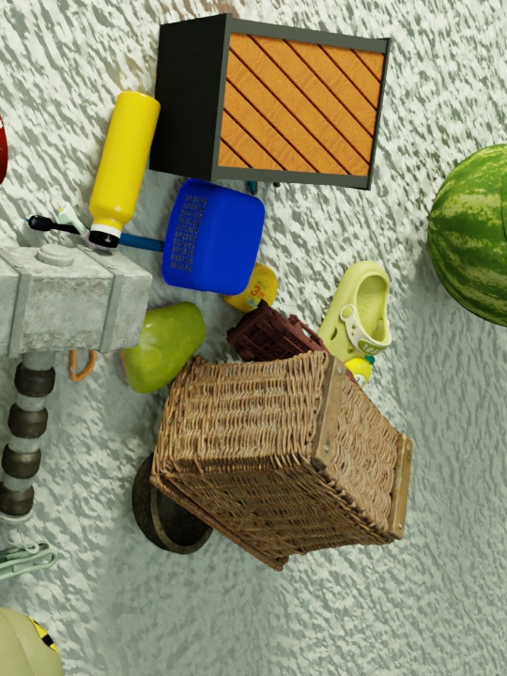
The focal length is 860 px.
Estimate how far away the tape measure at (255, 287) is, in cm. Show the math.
Edges: (274, 271), (236, 310)
Real size: about 6.1 cm
Size in the image = sqrt((274 - 236)^2 + (310 - 271)^2) = 54 px
Distance = focal length * real size / size in the image = 860 * 6.1 / 54 = 97.1 cm
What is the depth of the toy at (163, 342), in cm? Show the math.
Edges: (195, 304), (129, 385)
Real size: about 11.0 cm
Size in the image = sqrt((195 - 129)^2 + (385 - 304)^2) = 104 px
Distance = focal length * real size / size in the image = 860 * 11.0 / 104 = 91.0 cm
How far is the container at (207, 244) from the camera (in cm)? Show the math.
Edges: (223, 186), (199, 290)
Real size: about 11.1 cm
Size in the image = sqrt((223 - 199)^2 + (290 - 186)^2) = 107 px
Distance = focal length * real size / size in the image = 860 * 11.1 / 107 = 89.2 cm
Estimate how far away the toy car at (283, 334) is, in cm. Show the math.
Edges: (230, 345), (317, 334)
Real size: about 10.0 cm
Size in the image = sqrt((317 - 230)^2 + (345 - 334)^2) = 88 px
Distance = focal length * real size / size in the image = 860 * 10.0 / 88 = 97.7 cm
